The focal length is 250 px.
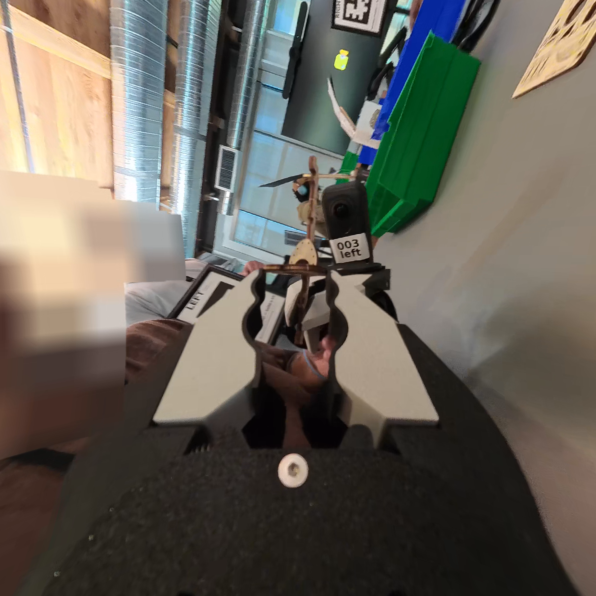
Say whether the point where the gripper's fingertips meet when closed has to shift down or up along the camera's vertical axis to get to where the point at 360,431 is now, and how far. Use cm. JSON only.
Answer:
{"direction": "down", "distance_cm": 4.7}

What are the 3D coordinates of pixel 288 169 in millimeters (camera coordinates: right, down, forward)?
(-189, -2553, 4985)

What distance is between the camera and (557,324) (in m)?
0.16

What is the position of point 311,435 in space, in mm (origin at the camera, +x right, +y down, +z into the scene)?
(18, 181, 331)

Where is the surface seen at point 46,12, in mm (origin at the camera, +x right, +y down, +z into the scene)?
(-1991, -2256, 1976)

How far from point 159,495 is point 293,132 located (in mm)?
4139

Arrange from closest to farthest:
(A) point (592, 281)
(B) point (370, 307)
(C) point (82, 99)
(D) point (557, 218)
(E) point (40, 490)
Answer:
(B) point (370, 307) < (A) point (592, 281) < (D) point (557, 218) < (E) point (40, 490) < (C) point (82, 99)

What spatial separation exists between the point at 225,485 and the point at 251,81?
204.94 inches

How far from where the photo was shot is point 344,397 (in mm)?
69

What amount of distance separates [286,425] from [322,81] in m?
4.07

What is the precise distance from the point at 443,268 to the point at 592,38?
0.22m

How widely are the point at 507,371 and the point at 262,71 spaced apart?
579.8cm

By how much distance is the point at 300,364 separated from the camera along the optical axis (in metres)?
0.43

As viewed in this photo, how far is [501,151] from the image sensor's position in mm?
283

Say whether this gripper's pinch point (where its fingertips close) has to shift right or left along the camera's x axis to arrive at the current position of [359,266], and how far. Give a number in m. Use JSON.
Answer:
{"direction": "right", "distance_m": 0.061}

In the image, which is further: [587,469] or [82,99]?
[82,99]

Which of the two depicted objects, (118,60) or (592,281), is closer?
(592,281)

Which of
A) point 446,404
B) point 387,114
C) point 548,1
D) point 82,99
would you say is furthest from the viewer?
point 82,99

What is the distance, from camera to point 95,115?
8.502 ft

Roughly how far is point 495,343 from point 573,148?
15.9cm

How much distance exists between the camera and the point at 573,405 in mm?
134

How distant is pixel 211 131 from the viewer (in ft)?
13.90

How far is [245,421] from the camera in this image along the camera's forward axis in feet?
0.24

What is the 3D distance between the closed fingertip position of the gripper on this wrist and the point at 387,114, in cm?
74.7

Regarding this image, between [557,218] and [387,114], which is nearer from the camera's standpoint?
[557,218]

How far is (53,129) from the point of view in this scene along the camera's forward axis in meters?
2.28

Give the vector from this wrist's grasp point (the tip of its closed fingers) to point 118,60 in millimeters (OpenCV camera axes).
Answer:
(-1568, -2051, 2028)
